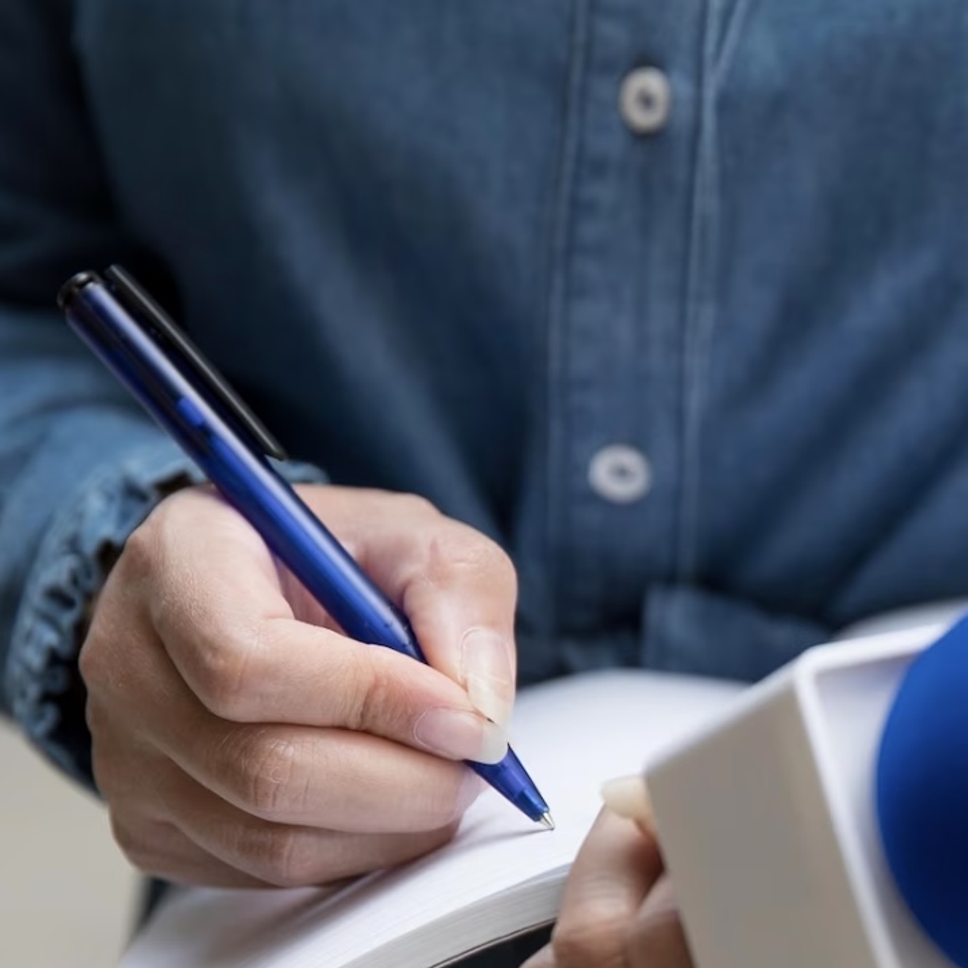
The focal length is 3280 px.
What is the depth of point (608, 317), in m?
0.717
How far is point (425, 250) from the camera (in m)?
0.723
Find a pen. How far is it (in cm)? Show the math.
Pixel: (249, 473)
Edge pixels: (78, 276), (548, 825)
Size in pixels = sqrt((548 - 78)**2 + (825 - 276)**2) = 723 px
True size ~ 13.6 cm
Depth = focal length * true size / size in pixels = 3280 * 13.6 / 723 = 61.7 cm
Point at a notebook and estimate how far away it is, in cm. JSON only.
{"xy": [508, 886], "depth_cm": 57.4}
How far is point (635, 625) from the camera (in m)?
0.743
